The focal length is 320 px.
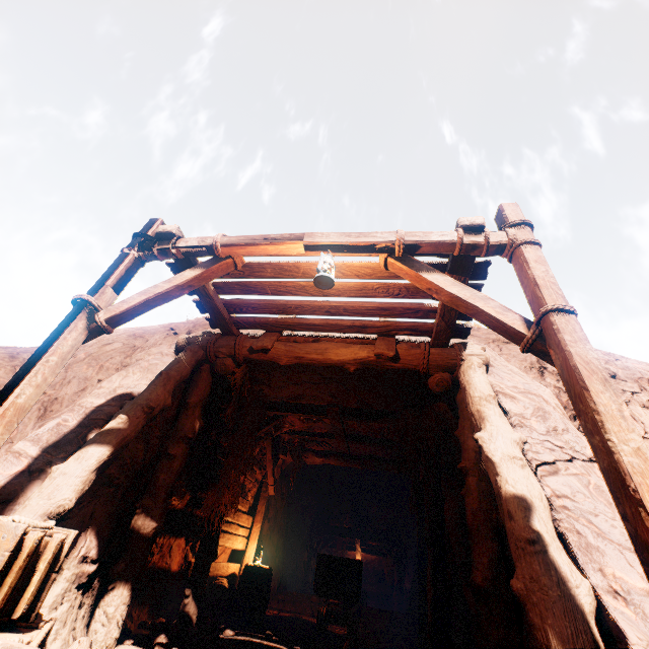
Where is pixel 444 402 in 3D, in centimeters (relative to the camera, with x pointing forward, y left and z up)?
(611, -226, -146)

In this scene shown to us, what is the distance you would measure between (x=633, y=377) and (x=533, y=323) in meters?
4.30

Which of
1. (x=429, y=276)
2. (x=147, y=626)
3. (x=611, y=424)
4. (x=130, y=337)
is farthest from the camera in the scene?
(x=130, y=337)

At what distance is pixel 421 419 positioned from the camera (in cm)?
659

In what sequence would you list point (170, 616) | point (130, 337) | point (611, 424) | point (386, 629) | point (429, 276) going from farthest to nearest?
point (386, 629) → point (130, 337) → point (170, 616) → point (429, 276) → point (611, 424)

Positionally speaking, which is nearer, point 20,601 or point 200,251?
point 20,601

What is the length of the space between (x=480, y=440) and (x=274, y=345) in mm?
3507

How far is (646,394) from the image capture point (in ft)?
16.6

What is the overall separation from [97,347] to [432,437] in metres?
7.38

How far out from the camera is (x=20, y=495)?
3.44 metres

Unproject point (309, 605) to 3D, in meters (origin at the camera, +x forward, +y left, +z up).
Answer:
(9.98, 0.45, -8.65)

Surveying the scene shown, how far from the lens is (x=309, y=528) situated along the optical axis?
16047 mm

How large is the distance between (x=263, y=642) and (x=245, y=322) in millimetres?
5248

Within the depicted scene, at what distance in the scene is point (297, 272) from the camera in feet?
15.5

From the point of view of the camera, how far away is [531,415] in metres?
4.19

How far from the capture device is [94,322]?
380cm

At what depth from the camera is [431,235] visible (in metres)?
3.61

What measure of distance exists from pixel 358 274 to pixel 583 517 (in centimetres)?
348

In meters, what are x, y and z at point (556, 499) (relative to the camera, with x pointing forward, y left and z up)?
(3.05, -2.18, -1.64)

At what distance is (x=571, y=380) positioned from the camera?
99.6 inches

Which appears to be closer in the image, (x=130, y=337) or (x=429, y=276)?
(x=429, y=276)

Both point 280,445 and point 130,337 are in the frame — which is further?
point 280,445

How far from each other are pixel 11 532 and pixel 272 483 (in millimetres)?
7438
